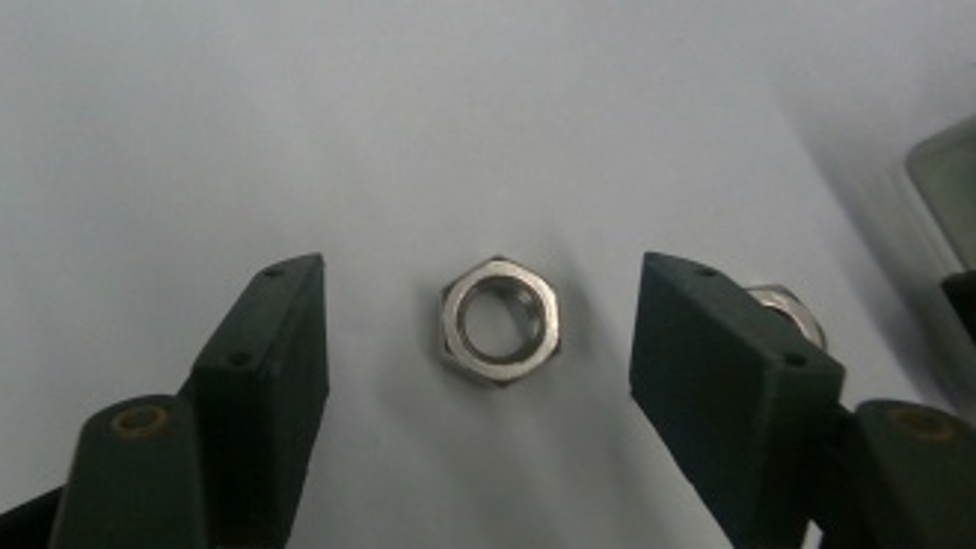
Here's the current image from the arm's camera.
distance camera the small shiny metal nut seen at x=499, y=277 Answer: 11.3 centimetres
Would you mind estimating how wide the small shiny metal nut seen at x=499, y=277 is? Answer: 2.0 centimetres
